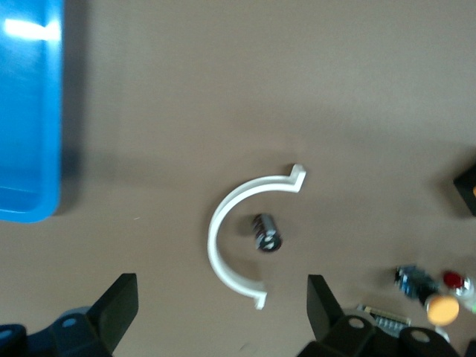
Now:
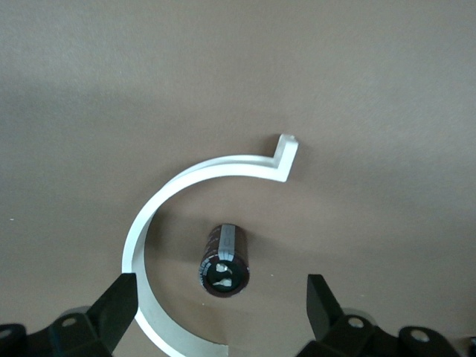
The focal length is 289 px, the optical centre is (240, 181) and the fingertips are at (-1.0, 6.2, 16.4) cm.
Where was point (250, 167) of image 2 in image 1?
[279, 185]
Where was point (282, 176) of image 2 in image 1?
[296, 189]
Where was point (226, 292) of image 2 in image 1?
[267, 251]
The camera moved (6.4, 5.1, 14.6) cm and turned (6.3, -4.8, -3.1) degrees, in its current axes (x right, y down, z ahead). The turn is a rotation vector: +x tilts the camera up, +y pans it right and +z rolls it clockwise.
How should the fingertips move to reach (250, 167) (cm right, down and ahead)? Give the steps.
In image 1: (279, 185)
Lens distortion: small
With the camera's turn undone = (279, 185) rotated by (-6.3, 4.8, 3.1) degrees = (303, 220)
Disparity in x = 303 - 250 = 53 px
Pixels from centre = 303 - 240 = 63 px
Depth = (focal length * move right - pixels from centre * move ahead) / disparity = (289 * 6.4 - 63 * 14.6) / 53 = (1849.6 - 919.8) / 53 = 929.8 / 53 = 17.5 cm
Right of the camera = (x - centre x) * depth / focal length = (250 - 240) * 17.5 / 289 = 0.6 cm
Down from the camera = (y - centre y) * depth / focal length = (167 - 181) * 17.5 / 289 = -0.8 cm
Offset = (right, down, depth) - fingertips = (0.6, -0.8, 17.5) - (-1.0, 6.2, 16.4) = (1.6, -7.0, 1.1) cm
Between the fingers? no
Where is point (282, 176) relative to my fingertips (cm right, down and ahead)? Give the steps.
In image 1: (296, 189)
Lens distortion: small
With the camera's turn undone = (296, 189) rotated by (-6.3, 4.8, 3.1) degrees = (321, 225)
Disparity in y = 225 - 176 = 49 px
Pixels from centre = 225 - 181 = 44 px
Depth = (focal length * move down - pixels from centre * move ahead) / disparity = (289 * 5.1 - 44 * 14.6) / 49 = (1473.9 - 642.4) / 49 = 831.5 / 49 = 17.0 cm
Right of the camera = (x - centre x) * depth / focal length = (282 - 240) * 17.0 / 289 = 2.5 cm
Down from the camera = (y - centre y) * depth / focal length = (176 - 181) * 17.0 / 289 = -0.3 cm
Offset = (right, down, depth) - fingertips = (2.5, -0.3, 17.0) - (-1.0, 6.2, 16.4) = (3.5, -6.5, 0.6) cm
Between the fingers? no
